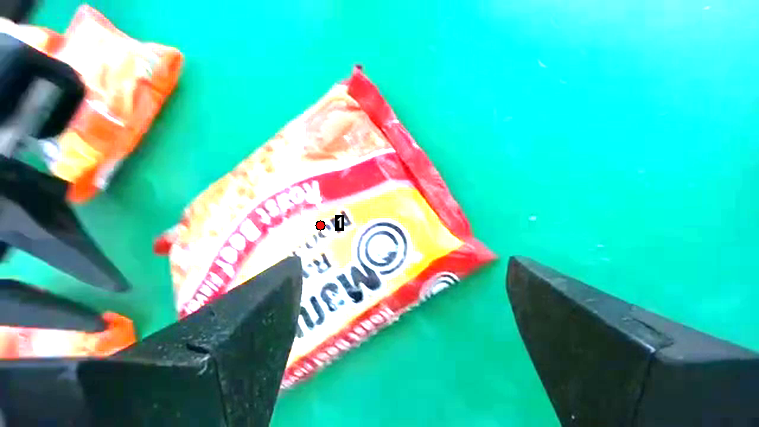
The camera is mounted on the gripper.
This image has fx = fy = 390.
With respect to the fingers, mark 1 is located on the left.
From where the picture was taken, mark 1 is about 16.3 centimetres away.
